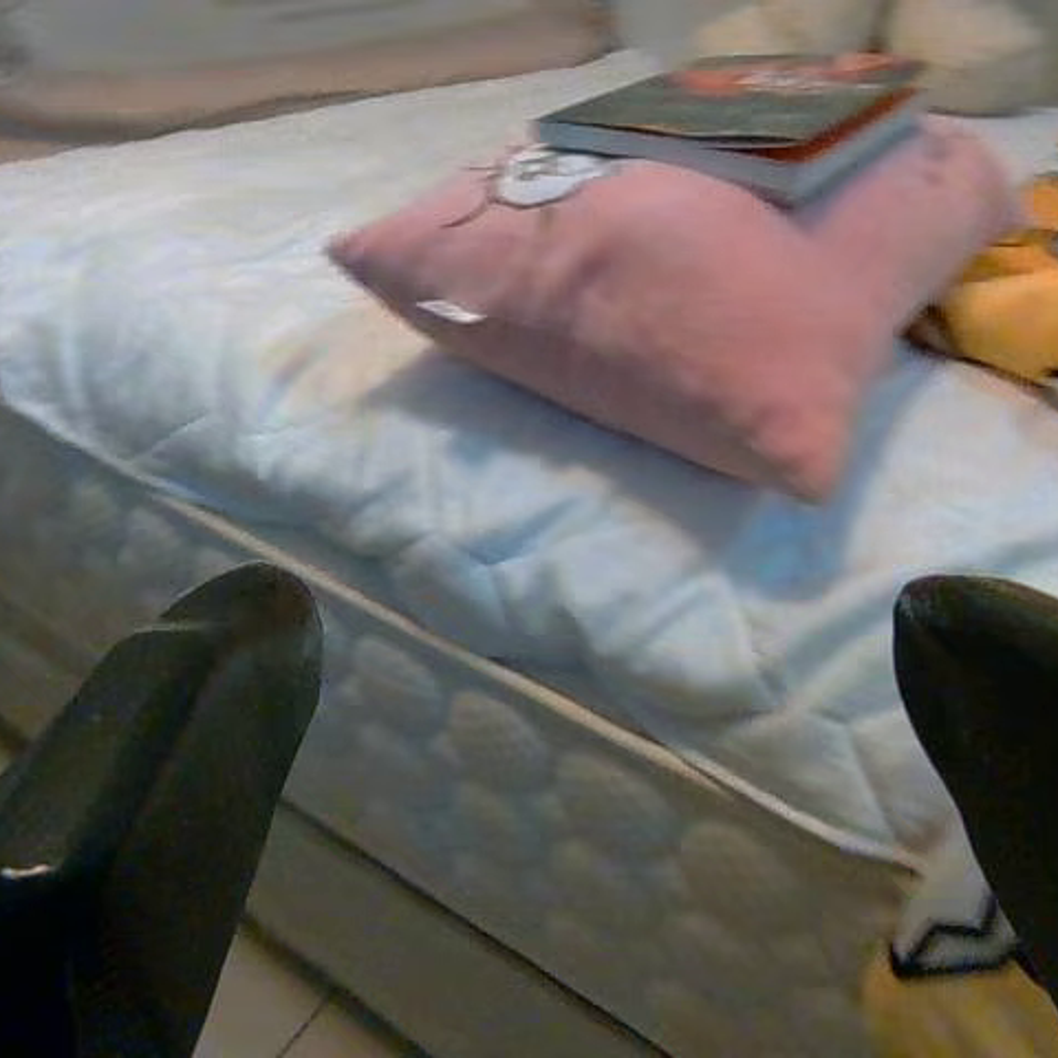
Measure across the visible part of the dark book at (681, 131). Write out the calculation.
True span ≈ 19.2 cm
Edge pixels: (538, 131), (911, 131)
Span in the image = 911 - 538 = 373 px
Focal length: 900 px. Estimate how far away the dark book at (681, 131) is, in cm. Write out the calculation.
Distance = focal length × true span / span in the image = 900 × 19.2 / 373 = 46.3 cm
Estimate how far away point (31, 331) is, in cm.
58.7
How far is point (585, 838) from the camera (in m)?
0.405
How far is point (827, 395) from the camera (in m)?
0.341
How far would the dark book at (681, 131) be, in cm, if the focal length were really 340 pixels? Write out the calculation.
Distance = focal length × true span / span in the image = 340 × 19.2 / 373 = 17.5 cm
